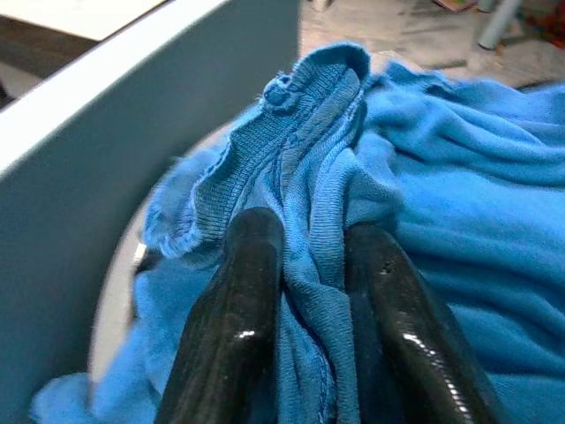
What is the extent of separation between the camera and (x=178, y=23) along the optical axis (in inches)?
8.36

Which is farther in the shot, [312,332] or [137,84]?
[137,84]

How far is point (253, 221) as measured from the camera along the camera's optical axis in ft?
0.30

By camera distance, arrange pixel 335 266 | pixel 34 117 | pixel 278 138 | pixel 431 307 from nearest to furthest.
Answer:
pixel 431 307, pixel 335 266, pixel 278 138, pixel 34 117

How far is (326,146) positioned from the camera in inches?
4.23

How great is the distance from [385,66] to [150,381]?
0.13 meters

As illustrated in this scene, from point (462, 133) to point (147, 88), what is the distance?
159mm

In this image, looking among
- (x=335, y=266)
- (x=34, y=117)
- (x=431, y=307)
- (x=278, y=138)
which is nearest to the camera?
(x=431, y=307)

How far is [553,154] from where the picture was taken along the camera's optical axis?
11.2 centimetres

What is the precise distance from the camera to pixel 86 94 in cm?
16.8

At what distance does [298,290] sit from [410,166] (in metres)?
0.06

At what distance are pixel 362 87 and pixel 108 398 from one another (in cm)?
12.7

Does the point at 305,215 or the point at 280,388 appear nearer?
the point at 280,388

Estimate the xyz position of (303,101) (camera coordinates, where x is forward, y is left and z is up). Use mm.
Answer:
(111, -6, 34)

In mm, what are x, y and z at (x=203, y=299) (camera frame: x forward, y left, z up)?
(70, 15, -17)

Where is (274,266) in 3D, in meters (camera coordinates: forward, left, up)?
(0.075, 0.002, -0.012)

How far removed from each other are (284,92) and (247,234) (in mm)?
49

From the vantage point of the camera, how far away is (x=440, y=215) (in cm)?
10.3

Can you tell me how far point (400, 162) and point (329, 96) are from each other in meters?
0.03

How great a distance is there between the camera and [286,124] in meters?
0.11

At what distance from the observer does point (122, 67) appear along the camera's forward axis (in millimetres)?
182

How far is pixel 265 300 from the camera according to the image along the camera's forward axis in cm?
6.5

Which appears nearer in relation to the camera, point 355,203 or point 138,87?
point 355,203
